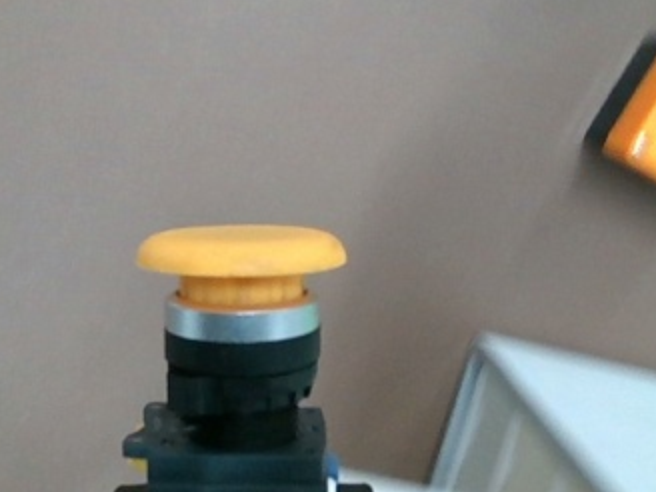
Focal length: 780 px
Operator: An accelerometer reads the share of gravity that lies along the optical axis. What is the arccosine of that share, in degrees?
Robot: 15
